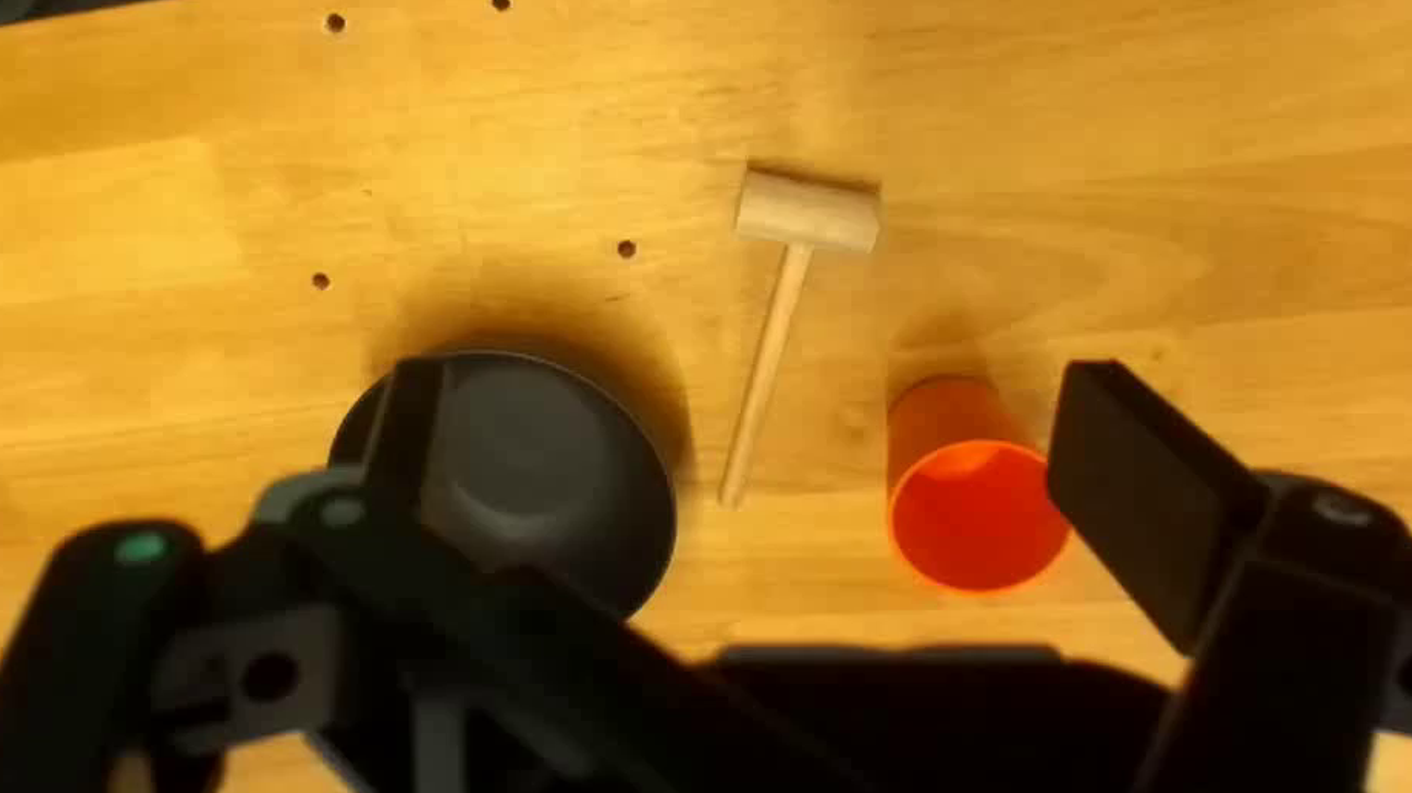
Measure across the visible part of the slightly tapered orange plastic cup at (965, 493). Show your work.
Physical size ~ 10.0 cm
Endpoints: (926, 380), (999, 590)
Size in pixels = sqrt((999 - 926)**2 + (590 - 380)**2) = 222 px
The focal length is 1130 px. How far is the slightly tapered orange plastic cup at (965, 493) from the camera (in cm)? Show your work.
Depth = focal length * physical size / size in pixels = 1130 * 10.0 / 222 = 50.9 cm
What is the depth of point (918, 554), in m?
0.512
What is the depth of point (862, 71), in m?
0.502
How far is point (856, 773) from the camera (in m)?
0.075
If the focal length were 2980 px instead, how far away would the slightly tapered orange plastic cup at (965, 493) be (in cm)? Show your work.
Depth = focal length * physical size / size in pixels = 2980 * 10.0 / 222 = 134.2 cm
